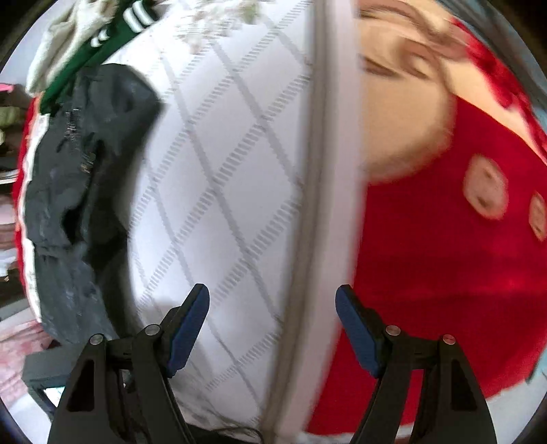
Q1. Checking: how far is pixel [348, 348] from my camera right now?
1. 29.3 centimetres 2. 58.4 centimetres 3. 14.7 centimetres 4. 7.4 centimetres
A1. 3

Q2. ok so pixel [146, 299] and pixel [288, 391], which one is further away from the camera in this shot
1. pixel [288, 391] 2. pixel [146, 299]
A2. 2

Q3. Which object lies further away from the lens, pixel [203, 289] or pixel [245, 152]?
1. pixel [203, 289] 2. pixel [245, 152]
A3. 2

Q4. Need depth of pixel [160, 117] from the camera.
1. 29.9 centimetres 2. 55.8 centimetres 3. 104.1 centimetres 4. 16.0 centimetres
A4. 4

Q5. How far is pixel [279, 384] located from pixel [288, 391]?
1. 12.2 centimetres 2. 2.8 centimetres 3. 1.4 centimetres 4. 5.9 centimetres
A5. 3

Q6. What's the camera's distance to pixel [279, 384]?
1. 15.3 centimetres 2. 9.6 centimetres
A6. 1

